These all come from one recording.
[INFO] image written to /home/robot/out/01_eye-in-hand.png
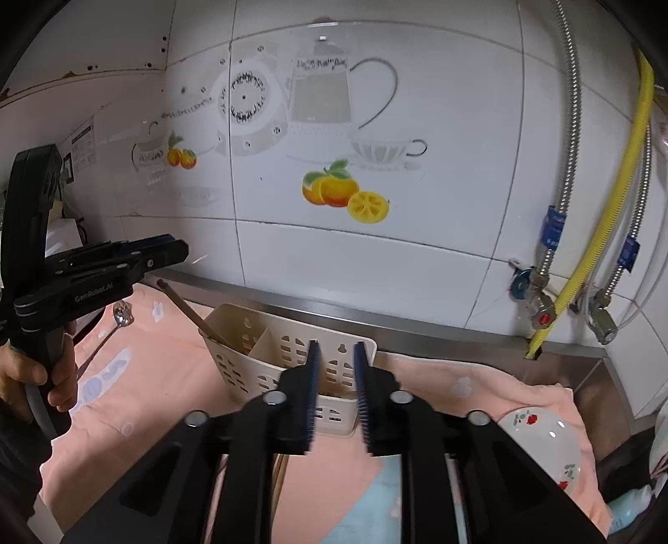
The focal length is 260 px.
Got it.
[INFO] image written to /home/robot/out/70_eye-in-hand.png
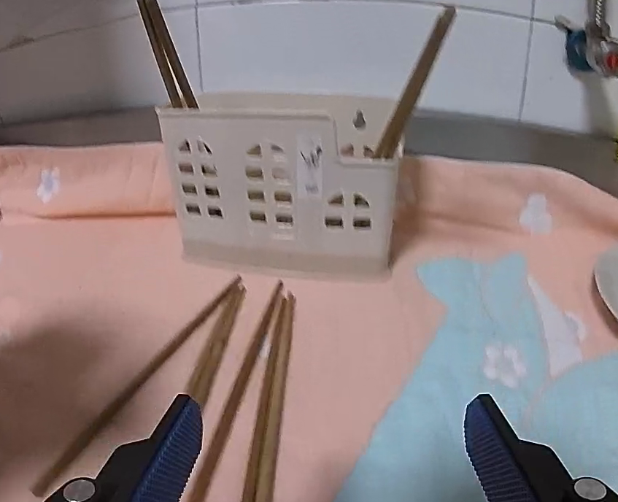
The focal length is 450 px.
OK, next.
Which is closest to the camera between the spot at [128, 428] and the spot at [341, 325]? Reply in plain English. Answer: It's the spot at [128, 428].
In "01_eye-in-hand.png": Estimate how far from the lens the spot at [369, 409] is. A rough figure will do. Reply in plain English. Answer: That's 8 cm.
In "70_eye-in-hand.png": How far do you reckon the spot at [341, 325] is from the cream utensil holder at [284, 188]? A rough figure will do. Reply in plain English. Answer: Close to 11 cm.
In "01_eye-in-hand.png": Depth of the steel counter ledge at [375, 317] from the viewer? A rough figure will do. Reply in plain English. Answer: 34 cm from the camera.
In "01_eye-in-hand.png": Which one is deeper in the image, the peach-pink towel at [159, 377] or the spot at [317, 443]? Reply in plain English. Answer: The more distant is the peach-pink towel at [159, 377].
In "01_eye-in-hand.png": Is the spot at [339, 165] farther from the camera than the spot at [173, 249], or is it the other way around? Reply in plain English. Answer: The spot at [339, 165], I'd say.
